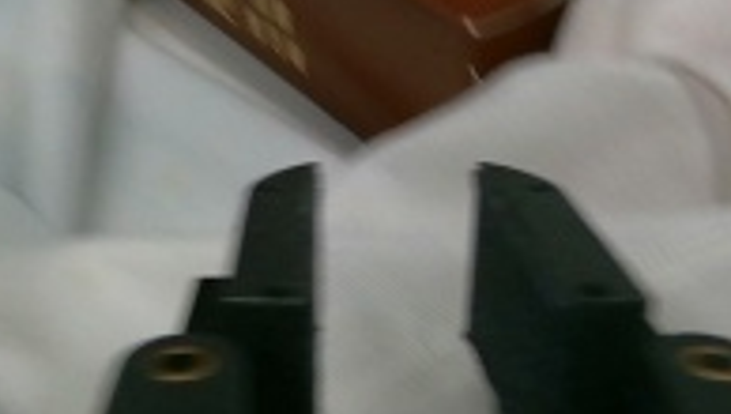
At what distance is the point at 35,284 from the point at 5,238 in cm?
2.5

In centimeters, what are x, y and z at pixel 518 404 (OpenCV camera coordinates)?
(1.6, 2.1, 8.8)

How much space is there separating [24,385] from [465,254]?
70 mm

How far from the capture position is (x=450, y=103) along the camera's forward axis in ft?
0.558

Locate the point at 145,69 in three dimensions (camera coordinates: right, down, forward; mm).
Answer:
(-58, -36, 212)

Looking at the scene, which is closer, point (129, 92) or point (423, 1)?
point (423, 1)

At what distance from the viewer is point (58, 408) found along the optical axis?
0.390 feet

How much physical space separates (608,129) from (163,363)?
11.2 centimetres

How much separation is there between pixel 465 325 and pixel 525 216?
0.026m

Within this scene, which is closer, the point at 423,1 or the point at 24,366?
the point at 24,366

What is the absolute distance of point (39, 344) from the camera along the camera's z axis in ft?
0.422

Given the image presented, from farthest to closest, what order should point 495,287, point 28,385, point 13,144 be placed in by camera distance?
point 13,144
point 28,385
point 495,287

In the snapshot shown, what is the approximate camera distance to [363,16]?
18.0cm

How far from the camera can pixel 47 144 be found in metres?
0.185

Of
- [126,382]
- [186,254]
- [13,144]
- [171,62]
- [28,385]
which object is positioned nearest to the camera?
[126,382]

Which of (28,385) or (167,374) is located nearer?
(167,374)

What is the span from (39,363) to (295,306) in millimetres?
69

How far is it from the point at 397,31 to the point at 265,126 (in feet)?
0.150

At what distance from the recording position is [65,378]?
0.405 ft

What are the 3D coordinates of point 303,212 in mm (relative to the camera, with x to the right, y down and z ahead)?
(-7, 1, 92)

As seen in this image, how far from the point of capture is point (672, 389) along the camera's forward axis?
67mm

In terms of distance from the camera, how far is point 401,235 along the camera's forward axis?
0.439 feet

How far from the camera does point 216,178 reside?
0.191 m
